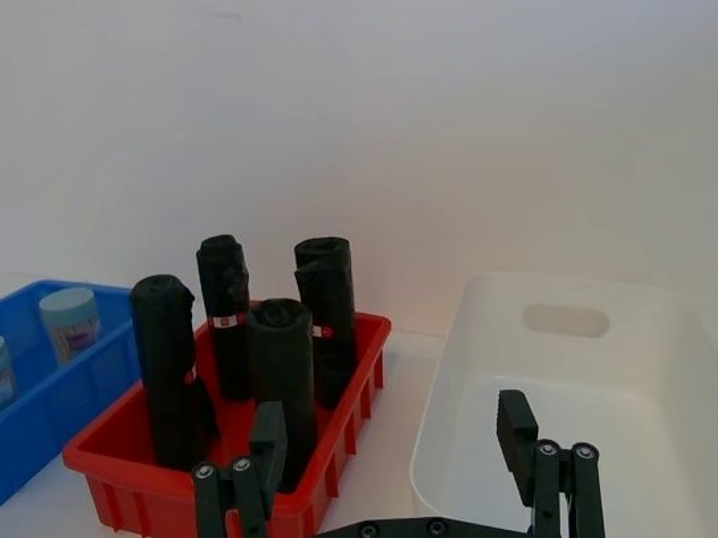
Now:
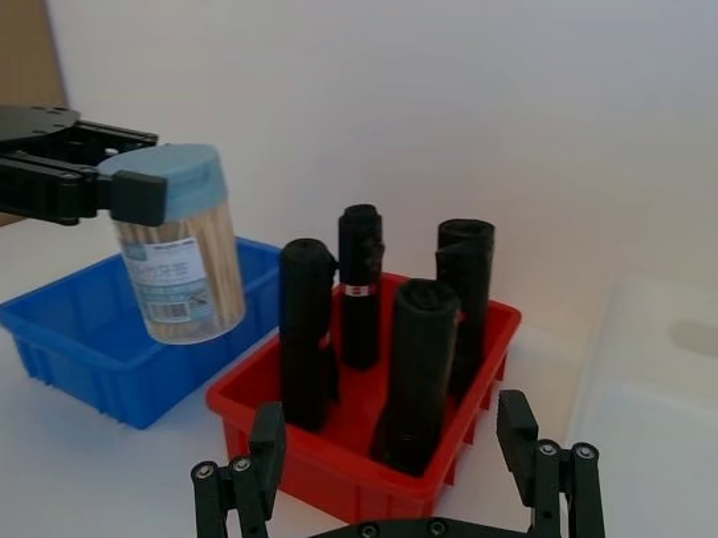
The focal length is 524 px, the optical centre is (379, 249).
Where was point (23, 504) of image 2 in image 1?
out of view
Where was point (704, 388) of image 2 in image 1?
[557, 364]
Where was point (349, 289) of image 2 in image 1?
[217, 321]
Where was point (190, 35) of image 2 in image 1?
[24, 79]
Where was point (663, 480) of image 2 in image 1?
hidden
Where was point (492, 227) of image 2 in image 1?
[346, 242]
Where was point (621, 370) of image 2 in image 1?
[487, 360]
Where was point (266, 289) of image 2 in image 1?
[133, 334]
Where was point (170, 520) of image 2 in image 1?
out of view
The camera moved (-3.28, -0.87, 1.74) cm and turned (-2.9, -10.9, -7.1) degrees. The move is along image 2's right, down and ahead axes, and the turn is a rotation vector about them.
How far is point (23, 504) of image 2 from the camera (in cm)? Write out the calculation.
In image 1: out of view, so can't triangulate
Estimated depth ≈ 36.7 cm
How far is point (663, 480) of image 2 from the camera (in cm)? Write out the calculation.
In image 1: hidden, so can't triangulate
Estimated depth ≈ 39.9 cm
